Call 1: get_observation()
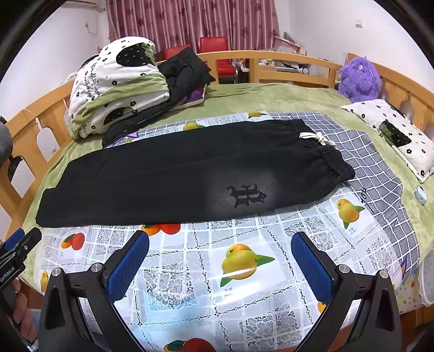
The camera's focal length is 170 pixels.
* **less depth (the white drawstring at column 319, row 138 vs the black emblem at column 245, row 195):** black emblem
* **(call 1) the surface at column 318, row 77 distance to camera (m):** 0.91
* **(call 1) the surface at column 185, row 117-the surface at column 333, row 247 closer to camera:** surface at column 333, row 247
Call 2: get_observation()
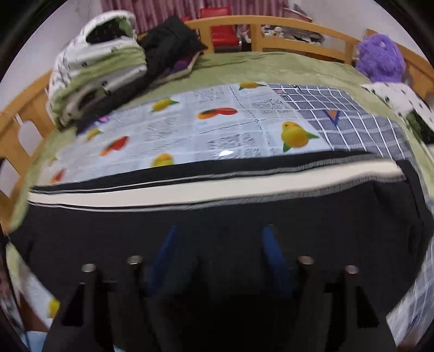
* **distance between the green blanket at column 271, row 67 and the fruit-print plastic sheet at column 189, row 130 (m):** 0.51
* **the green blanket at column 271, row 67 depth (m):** 0.54
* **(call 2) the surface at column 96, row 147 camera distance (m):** 0.34
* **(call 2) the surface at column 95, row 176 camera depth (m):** 0.28
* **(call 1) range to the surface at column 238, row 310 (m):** 0.19
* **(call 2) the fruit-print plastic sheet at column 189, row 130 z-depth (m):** 0.30
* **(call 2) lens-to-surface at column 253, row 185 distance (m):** 0.21
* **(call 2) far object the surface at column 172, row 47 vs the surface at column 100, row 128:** surface at column 172, row 47
